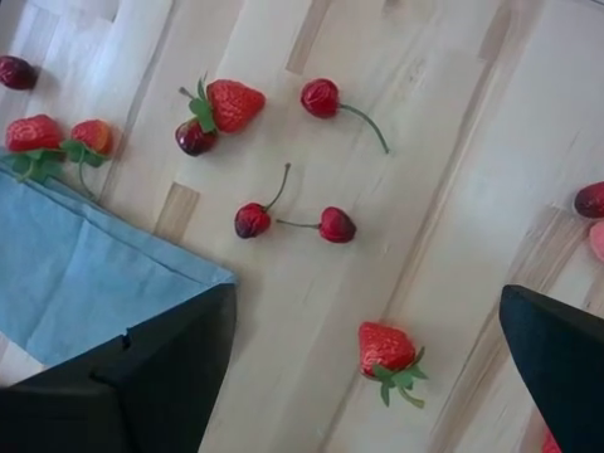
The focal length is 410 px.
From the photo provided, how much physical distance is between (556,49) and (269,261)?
212 mm

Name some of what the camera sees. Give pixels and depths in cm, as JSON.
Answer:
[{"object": "grey-blue folded cloth", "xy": [47, 272], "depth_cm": 30.0}]

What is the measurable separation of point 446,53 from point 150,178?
0.686 feet

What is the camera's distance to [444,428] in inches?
9.37

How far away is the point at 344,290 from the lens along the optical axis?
0.254m

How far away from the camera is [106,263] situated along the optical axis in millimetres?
285

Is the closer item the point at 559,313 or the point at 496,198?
the point at 559,313

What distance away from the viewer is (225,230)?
0.274 metres

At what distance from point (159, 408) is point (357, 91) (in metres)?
0.222

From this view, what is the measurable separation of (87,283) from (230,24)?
0.201m

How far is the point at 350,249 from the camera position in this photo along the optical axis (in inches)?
9.95

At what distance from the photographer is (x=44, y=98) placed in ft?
1.022

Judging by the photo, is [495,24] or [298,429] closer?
[495,24]

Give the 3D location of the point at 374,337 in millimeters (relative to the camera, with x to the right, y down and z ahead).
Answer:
(42, 63, 229)

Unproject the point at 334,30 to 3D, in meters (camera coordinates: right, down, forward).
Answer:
(0.021, -0.123, 0.255)

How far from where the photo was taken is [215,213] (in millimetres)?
276

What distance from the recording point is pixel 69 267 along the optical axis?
11.62 inches

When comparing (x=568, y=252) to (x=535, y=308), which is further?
(x=568, y=252)
